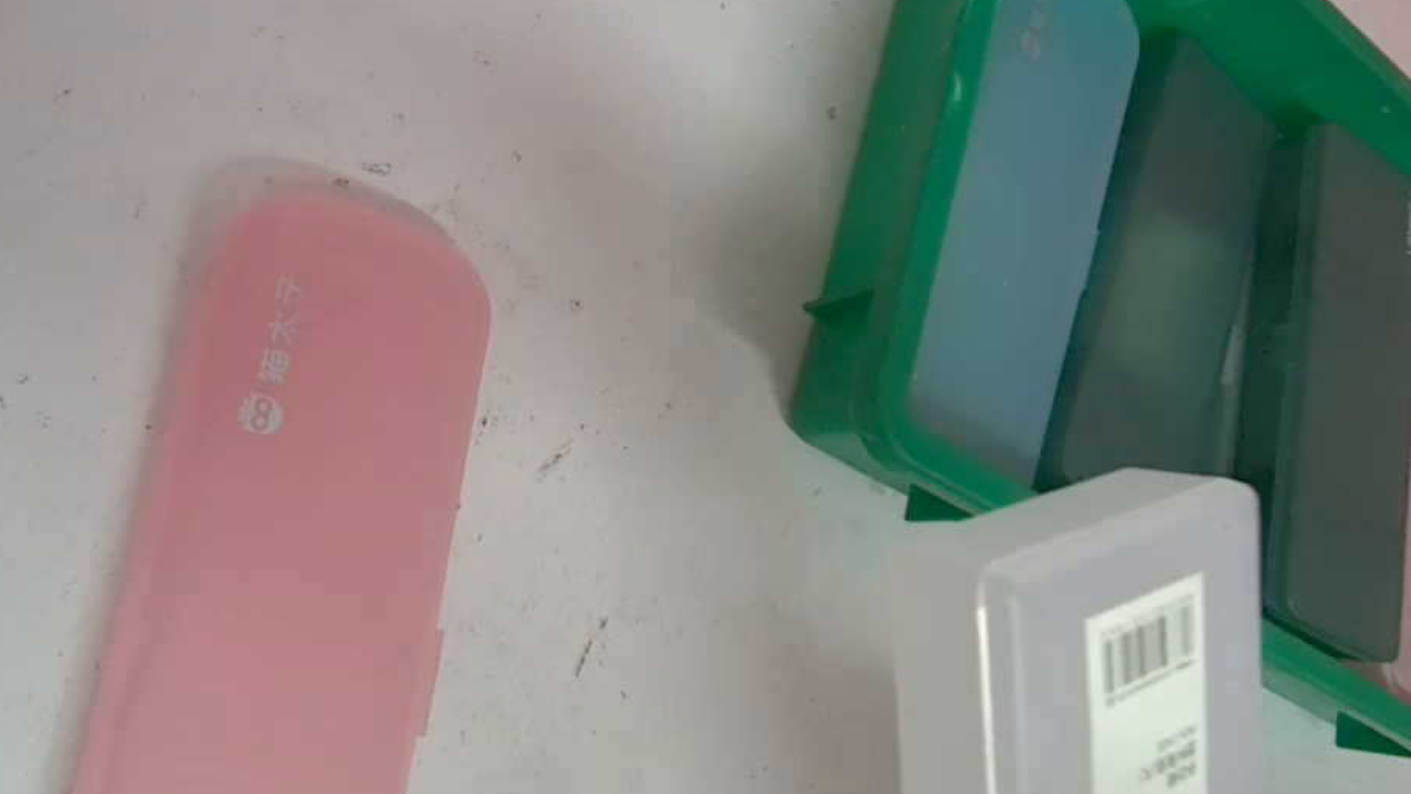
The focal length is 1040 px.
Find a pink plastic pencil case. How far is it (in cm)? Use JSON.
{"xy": [267, 677], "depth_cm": 24.0}
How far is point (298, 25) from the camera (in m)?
0.29
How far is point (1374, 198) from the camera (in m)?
0.43
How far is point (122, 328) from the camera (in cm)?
25.9
